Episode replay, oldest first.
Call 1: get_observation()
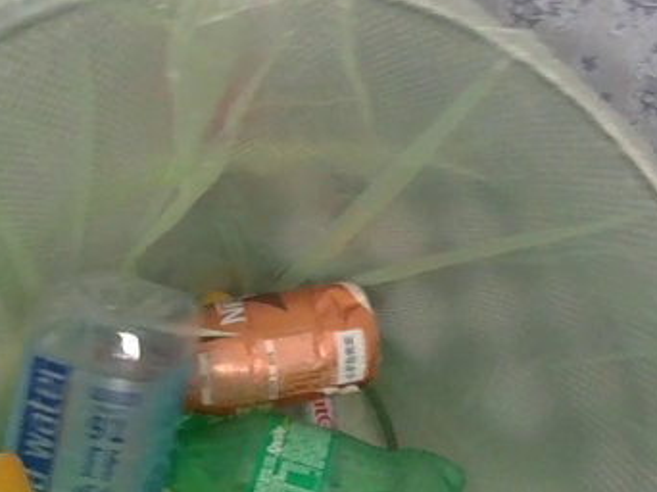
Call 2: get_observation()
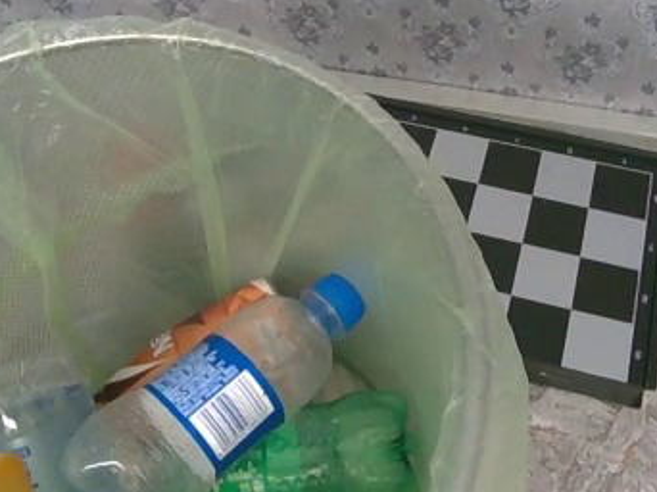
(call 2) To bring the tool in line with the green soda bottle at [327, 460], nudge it left.
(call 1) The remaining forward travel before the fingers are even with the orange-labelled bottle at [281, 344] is 22.2 centimetres.
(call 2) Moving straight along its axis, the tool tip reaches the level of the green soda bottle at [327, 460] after 21.4 centimetres.
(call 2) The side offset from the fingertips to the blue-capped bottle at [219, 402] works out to 7.8 centimetres to the left.
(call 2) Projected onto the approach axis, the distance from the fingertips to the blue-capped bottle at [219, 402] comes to 19.4 centimetres.
